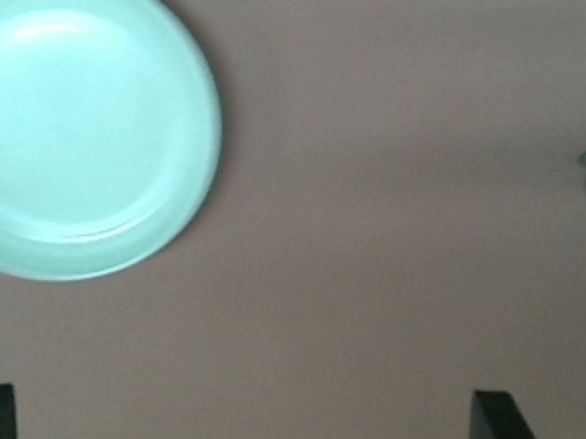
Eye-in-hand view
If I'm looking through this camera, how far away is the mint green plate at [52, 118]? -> 480 millimeters
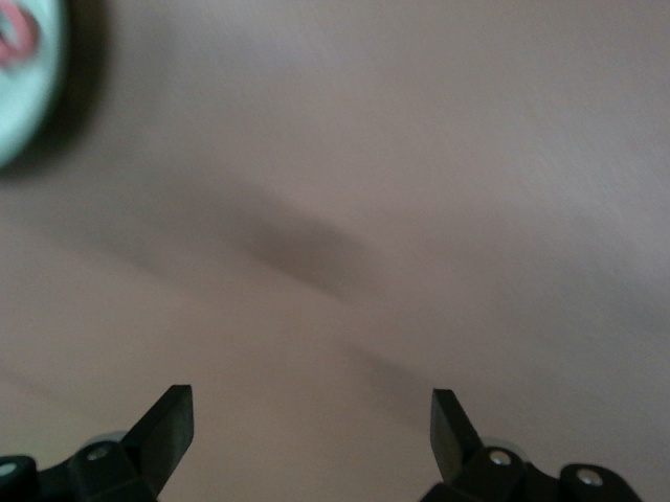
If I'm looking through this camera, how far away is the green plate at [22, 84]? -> 223 millimeters
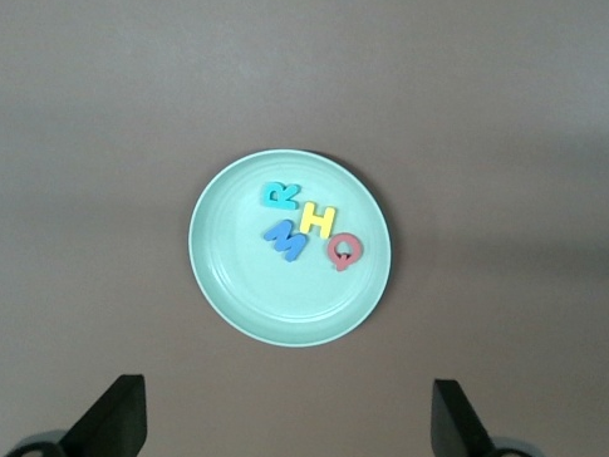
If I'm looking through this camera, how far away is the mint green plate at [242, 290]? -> 512 millimeters
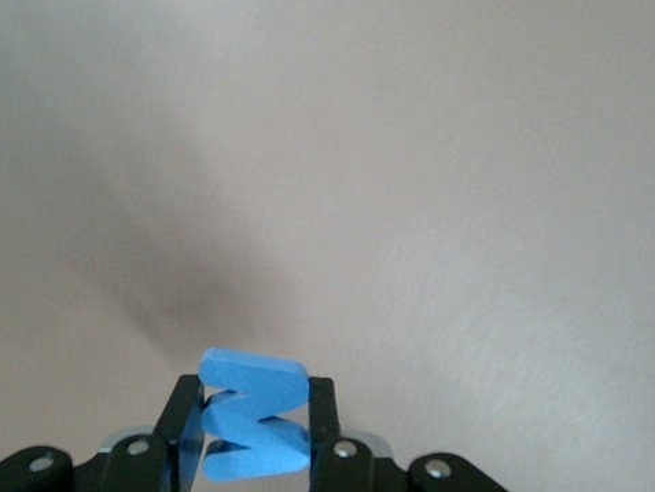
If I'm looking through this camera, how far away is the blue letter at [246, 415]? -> 146 millimeters
